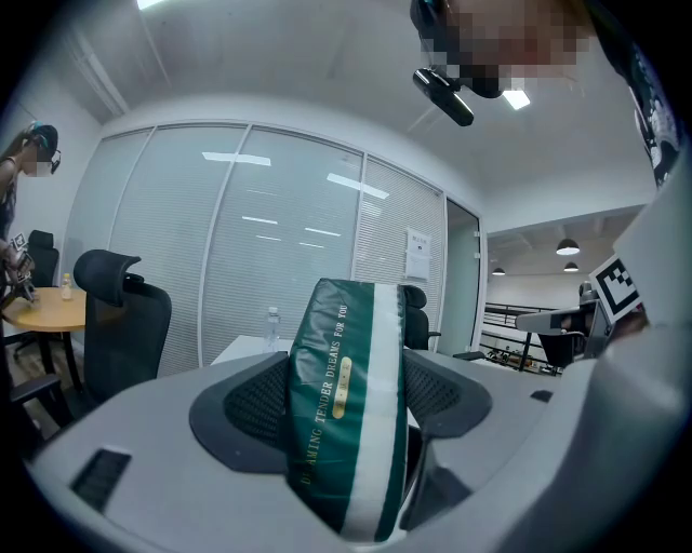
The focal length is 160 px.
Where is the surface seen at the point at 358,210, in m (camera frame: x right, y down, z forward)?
(0.126, -0.551, 1.316)

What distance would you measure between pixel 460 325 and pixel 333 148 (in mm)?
2718

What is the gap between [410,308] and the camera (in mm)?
1034

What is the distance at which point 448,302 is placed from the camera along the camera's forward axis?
6.940 ft

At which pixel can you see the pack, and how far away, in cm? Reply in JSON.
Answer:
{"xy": [349, 415], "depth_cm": 6.5}

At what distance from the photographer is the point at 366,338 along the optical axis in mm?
92

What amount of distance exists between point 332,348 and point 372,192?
1.536 m

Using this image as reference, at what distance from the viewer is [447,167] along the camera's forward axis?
1775 millimetres

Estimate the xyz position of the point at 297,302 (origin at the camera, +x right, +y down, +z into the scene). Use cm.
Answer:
(-33.1, 20.4, 114.6)

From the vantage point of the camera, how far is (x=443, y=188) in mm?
1698

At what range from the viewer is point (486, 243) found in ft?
6.547

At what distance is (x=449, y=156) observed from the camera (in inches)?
71.03

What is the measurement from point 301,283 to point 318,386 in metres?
1.122

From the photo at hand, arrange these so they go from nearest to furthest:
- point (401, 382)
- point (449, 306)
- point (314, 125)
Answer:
point (401, 382)
point (314, 125)
point (449, 306)

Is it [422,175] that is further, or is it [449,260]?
[449,260]

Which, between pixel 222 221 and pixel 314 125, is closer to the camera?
pixel 222 221

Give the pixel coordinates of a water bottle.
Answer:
(271,328)

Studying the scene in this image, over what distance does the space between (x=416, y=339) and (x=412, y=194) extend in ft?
4.647

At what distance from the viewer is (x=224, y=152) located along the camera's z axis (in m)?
0.959
